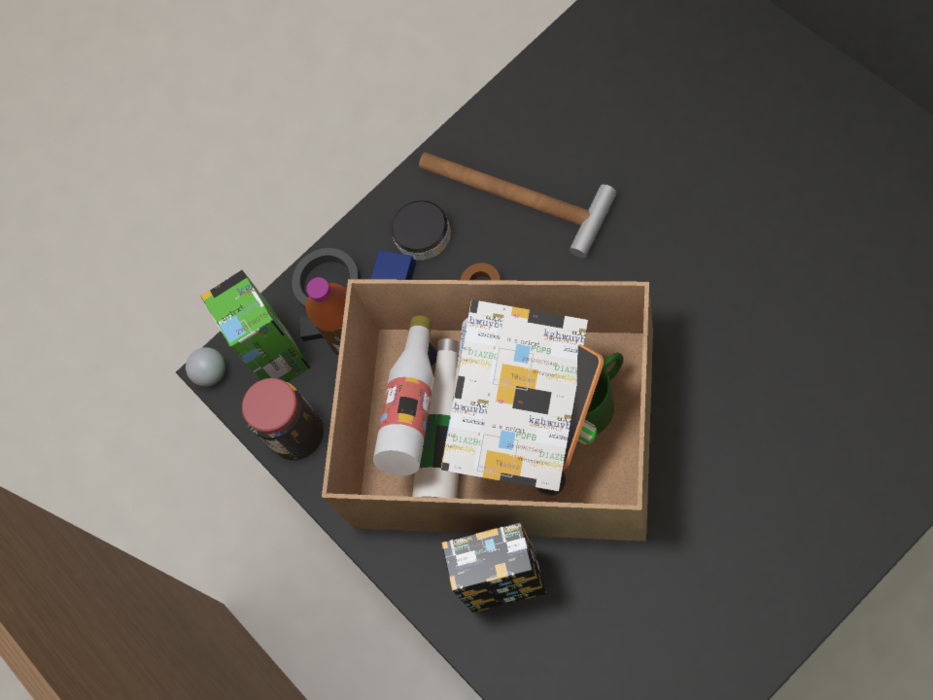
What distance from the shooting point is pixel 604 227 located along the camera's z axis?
1889 mm

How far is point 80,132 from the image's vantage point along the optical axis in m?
3.16

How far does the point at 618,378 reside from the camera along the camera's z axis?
1.80 metres

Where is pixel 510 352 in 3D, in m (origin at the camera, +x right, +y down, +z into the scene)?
(0.056, 0.003, 1.653)

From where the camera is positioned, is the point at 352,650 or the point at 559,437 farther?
the point at 352,650

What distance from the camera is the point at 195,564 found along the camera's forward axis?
271.2 centimetres

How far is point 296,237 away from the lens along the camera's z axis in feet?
9.69

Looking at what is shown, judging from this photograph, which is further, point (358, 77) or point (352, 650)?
point (358, 77)

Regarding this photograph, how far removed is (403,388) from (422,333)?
0.348 feet

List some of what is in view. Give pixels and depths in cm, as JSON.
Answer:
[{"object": "box", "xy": [254, 329], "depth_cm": 171.4}, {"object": "can", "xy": [421, 229], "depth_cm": 189.7}]

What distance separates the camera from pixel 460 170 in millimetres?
1933

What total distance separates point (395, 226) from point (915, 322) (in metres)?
0.74

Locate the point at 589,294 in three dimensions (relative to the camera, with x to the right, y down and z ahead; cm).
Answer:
(16.2, -7.3, 170.2)

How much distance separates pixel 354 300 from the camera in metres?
1.75

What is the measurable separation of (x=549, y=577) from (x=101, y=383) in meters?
1.52

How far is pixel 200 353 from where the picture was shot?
186.1cm

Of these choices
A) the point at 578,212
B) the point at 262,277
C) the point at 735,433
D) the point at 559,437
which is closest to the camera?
the point at 559,437

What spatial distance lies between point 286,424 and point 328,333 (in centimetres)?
14.9
